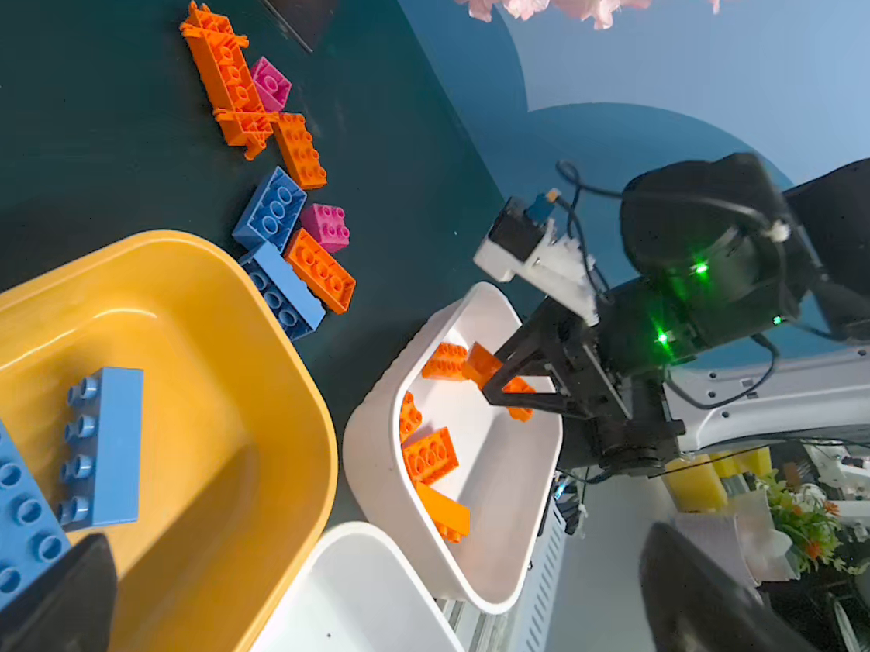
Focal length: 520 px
<question>From fingertips to the yellow container @ (x=157, y=305), what's the distance? Report lengths in meters.</question>
<answer>0.234 metres</answer>
<question>Looking down the gripper's axis, how far ahead of the tips is the magenta brick @ (x=322, y=220)? Report lengths in meters.</question>
<answer>0.321 metres</answer>
<question>what sideways move puts the gripper in line with the magenta brick @ (x=322, y=220)? Report lengths in meters.</question>
<answer>left by 0.038 metres</answer>
